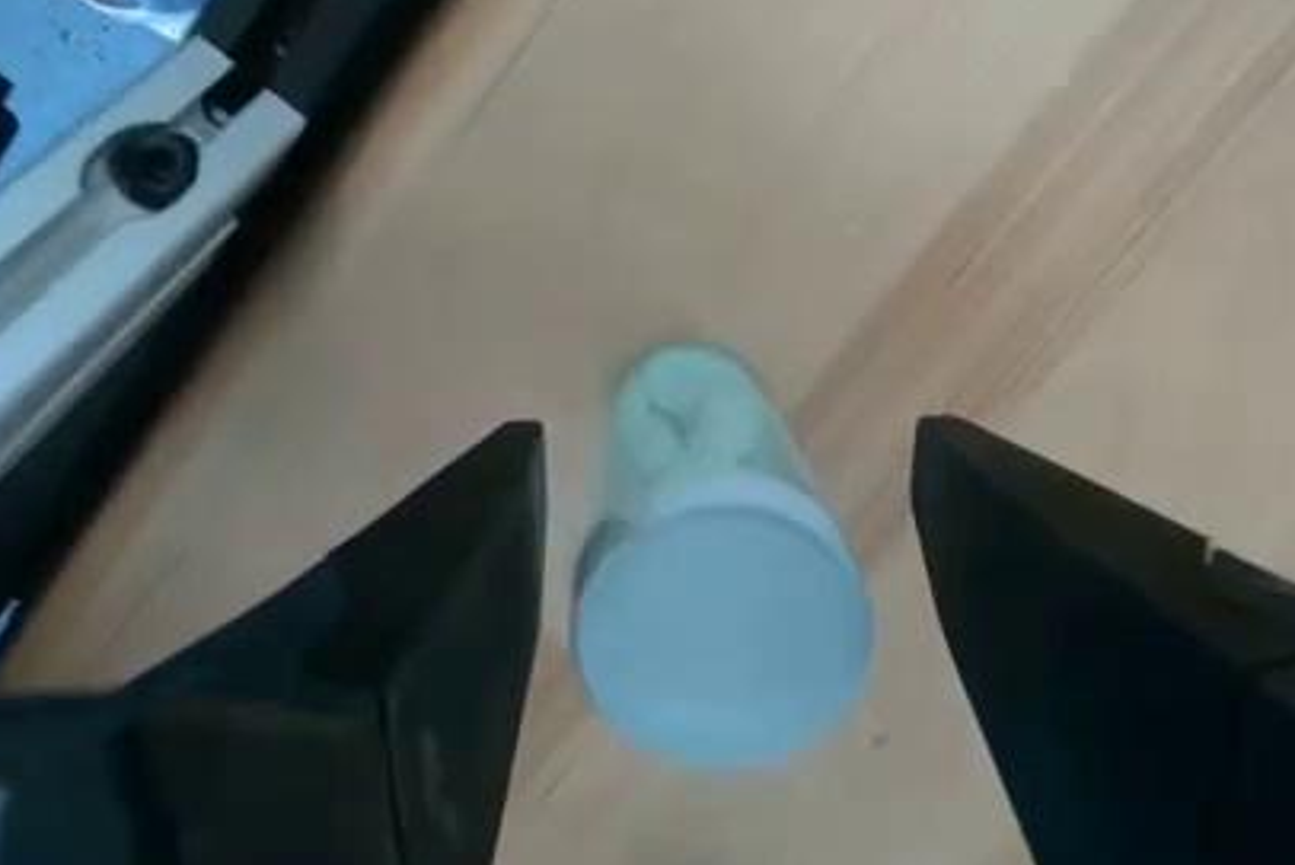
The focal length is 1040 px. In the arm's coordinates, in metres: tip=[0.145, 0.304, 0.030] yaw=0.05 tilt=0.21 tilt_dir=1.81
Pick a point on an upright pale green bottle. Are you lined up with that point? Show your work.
Upright pale green bottle: pixel (712, 592)
Spot straight below the gripper: (729, 473)
Offset right in the picture ≈ -0.002 m
Offset up in the picture ≈ -0.004 m
Picture right, in the arm's axes = (cos(yaw), sin(yaw)) = (cos(0.05), sin(0.05)) = (0.999, 0.050)
Picture up, in the arm's axes = (-sin(yaw), cos(yaw)) = (-0.050, 0.999)
Move = offset right × picture right + offset up × picture up = -0.002 × (0.999, 0.050) + (-0.004) × (-0.050, 0.999) = (-0.002, -0.004) m
Target = tip + move = (0.145, 0.304) + (-0.002, -0.004) = (0.143, 0.300) m
Distance to move = √((-0.002)² + (-0.004)²) = 0.004 m
Lined up (within 0.02 m)? 0.004 < 0.02, so yes
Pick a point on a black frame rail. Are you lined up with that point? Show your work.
Black frame rail: pixel (355, 20)
Spot straight below the gripper: (729, 473)
Offset right in the picture ≈ -0.050 m
Offset up in the picture ≈ 0.051 m
Picture right, in the arm's axes = (cos(yaw), sin(yaw)) = (cos(0.05), sin(0.05)) = (0.999, 0.050)
Picture up, in the arm's axes = (-sin(yaw), cos(yaw)) = (-0.050, 0.999)
Move = offset right × picture right + offset up × picture up = -0.050 × (0.999, 0.050) + 0.051 × (-0.050, 0.999) = (-0.053, 0.048) m
Target = tip + move = (0.145, 0.304) + (-0.053, 0.048) = (0.092, 0.352) m
Distance to move = √((-0.053)² + 0.048²) = 0.072 m
Lined up (within 0.02 m)? 0.072 ≥ 0.02, so no
